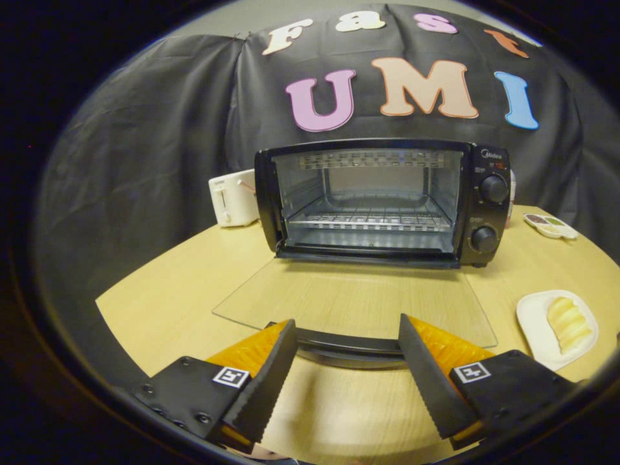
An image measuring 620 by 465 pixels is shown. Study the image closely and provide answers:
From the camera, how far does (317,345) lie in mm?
147

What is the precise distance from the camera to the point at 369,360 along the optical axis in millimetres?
127

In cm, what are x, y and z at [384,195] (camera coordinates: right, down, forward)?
(15.8, -9.4, 42.9)

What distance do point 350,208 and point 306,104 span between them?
1.964 feet

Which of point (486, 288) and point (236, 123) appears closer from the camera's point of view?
point (486, 288)

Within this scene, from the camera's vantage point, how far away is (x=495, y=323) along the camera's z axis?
0.142 meters

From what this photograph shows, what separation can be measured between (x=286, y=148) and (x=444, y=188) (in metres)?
0.242

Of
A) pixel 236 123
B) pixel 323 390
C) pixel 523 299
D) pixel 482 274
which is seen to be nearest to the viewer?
pixel 323 390

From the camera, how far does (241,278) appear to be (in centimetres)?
30.5

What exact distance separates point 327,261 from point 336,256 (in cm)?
3.5

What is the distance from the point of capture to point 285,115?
2.456 ft

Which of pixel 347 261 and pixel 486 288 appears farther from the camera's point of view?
pixel 347 261

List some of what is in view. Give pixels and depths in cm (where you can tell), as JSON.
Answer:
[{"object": "white plate", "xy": [537, 323]}, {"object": "door handle", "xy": [346, 342], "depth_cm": 14.3}]

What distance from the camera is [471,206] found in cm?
19.8

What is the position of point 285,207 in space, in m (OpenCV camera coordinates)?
(-0.036, -0.040, 0.296)

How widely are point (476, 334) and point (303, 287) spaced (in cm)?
21.8

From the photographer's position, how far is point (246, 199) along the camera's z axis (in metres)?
0.528

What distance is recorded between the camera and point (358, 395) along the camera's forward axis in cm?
11.4
